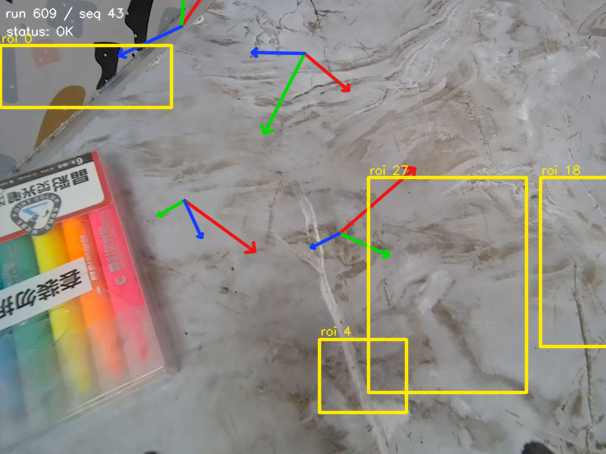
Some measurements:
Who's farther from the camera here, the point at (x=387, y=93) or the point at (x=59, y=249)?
the point at (x=387, y=93)
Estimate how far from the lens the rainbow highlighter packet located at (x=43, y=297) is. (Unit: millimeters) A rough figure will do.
approximately 188 mm
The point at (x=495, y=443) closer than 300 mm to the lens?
yes
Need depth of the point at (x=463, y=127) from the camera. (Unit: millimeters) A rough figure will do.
approximately 257 mm
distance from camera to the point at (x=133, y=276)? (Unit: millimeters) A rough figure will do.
approximately 193 mm
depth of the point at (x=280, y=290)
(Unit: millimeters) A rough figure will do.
approximately 203 mm
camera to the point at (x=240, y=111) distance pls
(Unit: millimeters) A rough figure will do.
approximately 264 mm
